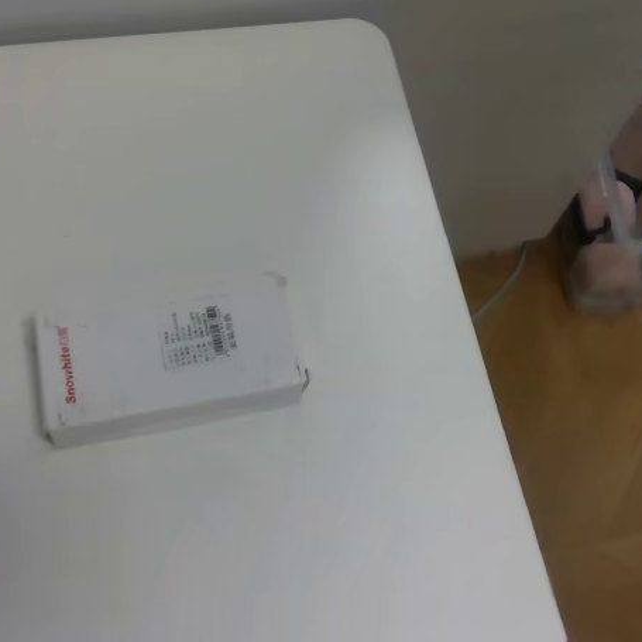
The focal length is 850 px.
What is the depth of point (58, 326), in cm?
51.5
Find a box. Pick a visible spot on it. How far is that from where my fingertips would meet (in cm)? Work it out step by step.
Where the fingertips would meet: pixel (353, 526), depth ~ 12.0 cm
Box: pixel (196, 353), depth ~ 51.4 cm
Ahead = object depth - fingertip depth = 51.4 - 12.0 = 39.4 cm
Right of the fingertips ~ -7.9 cm
Down from the fingertips ~ -0.3 cm
Straight-line distance = sqrt(ahead**2 + right**2 + down**2) = sqrt(39.4**2 + (-7.9)**2 + (-0.3)**2) = 40.2 cm
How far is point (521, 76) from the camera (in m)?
0.875
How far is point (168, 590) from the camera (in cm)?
48.1
